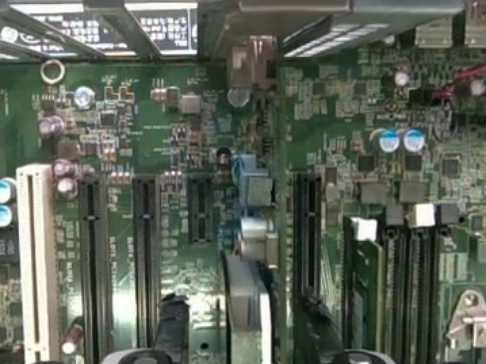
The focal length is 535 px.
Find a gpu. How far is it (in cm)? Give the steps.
Position in the image: (248, 359)
Edges: (228, 360), (271, 359)
Size in pixels = √((271 - 228)² + (360 - 359)²) = 43 px
Actual size ≈ 1.1 cm
Distance = focal length · actual size / size in pixels = 535 · 1.1 / 43 = 13.7 cm
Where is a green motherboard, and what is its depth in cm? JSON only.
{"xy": [187, 144], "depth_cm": 20.4}
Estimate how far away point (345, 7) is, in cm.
9.5
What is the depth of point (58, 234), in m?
0.205
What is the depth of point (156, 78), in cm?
20.2
